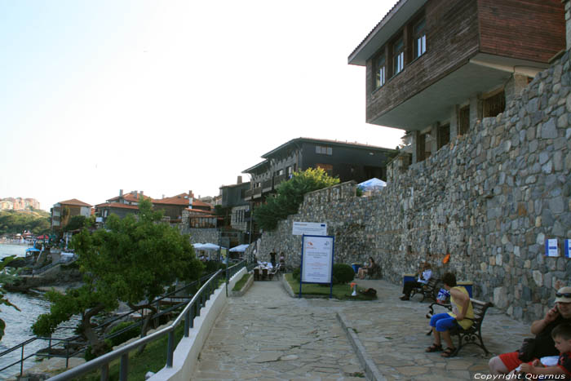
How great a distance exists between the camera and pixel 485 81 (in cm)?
1391

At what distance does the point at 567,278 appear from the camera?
253 inches

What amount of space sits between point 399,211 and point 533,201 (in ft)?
32.5

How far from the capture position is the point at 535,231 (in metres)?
7.45

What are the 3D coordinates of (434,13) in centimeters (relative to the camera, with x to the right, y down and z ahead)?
(494, -588, 1408)

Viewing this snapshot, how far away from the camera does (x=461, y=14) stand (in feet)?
41.9

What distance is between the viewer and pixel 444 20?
1351 cm

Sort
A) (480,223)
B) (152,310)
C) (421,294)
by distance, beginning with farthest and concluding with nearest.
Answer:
1. (152,310)
2. (421,294)
3. (480,223)

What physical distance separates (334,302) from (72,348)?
14.3 m

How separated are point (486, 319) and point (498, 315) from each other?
0.53 m

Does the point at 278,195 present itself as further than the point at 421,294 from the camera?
Yes

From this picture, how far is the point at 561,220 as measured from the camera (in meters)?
6.66

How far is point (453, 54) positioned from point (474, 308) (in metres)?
9.06

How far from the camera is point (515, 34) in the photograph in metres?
12.5

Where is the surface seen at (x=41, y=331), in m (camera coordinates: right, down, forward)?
(-8.93, 5.16, 15.50)

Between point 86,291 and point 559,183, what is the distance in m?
16.0

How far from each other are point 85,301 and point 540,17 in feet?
59.8

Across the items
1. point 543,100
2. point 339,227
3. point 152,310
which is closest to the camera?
point 543,100

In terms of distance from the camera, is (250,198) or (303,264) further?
(250,198)

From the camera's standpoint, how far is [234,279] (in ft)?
52.1

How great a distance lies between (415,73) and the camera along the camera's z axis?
14984 mm

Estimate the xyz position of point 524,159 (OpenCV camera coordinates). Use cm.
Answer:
(450, -58, 796)

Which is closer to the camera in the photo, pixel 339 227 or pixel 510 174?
pixel 510 174
